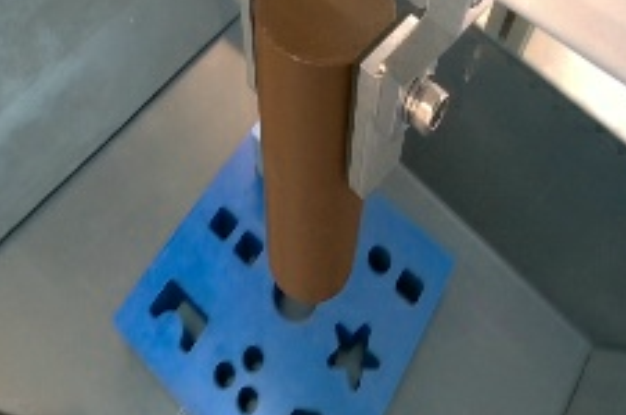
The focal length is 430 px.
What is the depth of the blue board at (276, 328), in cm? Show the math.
True size ~ 23.0 cm
Edges: (162, 252), (387, 403)
Apparent size = sqrt((387 - 162)**2 + (403 - 252)**2) = 271 px
Distance = focal length * true size / apparent size = 430 * 23.0 / 271 = 36.5 cm
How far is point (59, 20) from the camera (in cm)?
48.3
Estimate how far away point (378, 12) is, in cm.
12.3
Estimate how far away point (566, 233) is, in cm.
40.0
